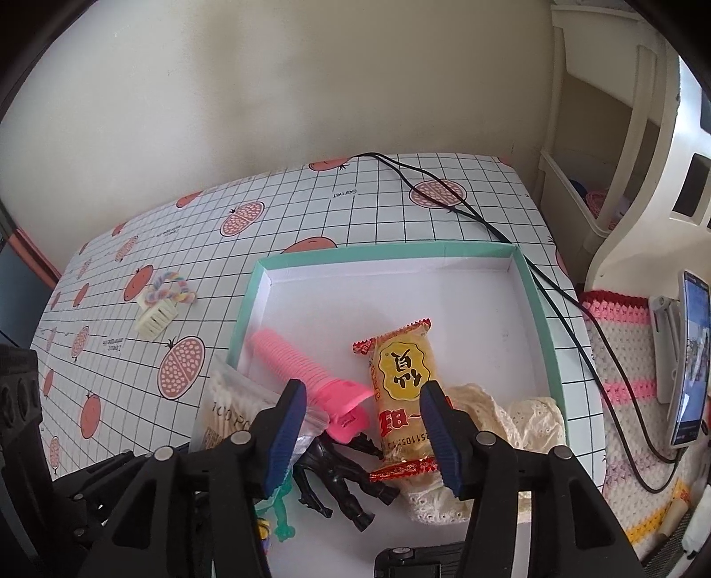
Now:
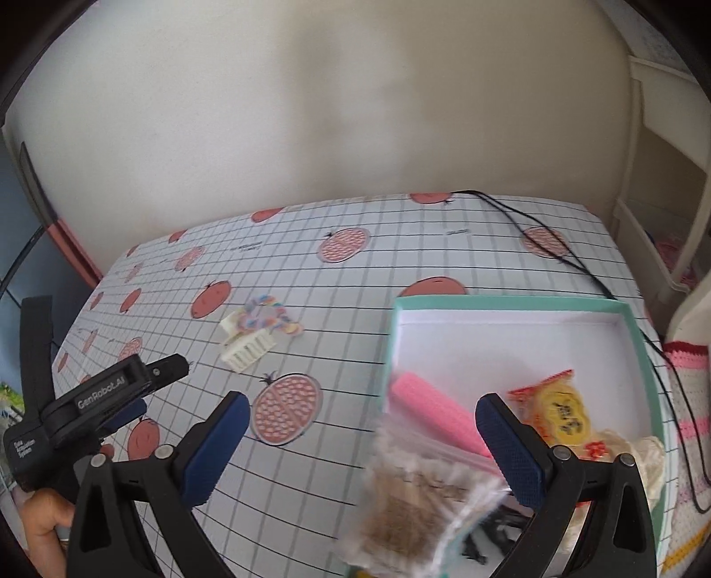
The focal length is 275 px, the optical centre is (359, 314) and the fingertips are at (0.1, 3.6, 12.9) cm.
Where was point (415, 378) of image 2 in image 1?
[268, 332]
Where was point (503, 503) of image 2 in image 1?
[336, 453]
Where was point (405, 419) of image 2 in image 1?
[258, 370]
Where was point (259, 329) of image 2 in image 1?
[158, 301]
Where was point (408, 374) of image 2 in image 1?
[264, 329]
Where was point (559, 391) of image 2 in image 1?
[404, 342]
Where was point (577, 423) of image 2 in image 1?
[414, 375]
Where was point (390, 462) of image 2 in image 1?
[211, 398]
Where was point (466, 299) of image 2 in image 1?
[326, 253]
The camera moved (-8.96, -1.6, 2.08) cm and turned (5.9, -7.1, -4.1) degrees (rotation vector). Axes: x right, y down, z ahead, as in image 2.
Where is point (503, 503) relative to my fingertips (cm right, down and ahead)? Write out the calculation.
Match in image 1: (336, 453)
Lens distortion: too large to triangulate
Estimated depth ≈ 11.9 cm
Right of the camera ≈ 8.7 cm
Down from the camera ≈ 11.5 cm
Offset = (right, down, depth) − fingertips = (8.7, 11.5, 11.9) − (0.1, 3.6, 12.9) = (8.6, 7.9, -1.0) cm
Would the fingertips close on that exact spot? no
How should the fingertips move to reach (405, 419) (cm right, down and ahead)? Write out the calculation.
Match in image 1: (258, 370)
Lens distortion: too large to triangulate
Estimated depth ≈ 18.3 cm
Right of the camera ≈ 3.3 cm
Down from the camera ≈ 7.5 cm
Offset = (right, down, depth) − fingertips = (3.3, 7.5, 18.3) − (0.1, 3.6, 12.9) = (3.2, 3.9, 5.4) cm
Would the fingertips close on that exact spot? no
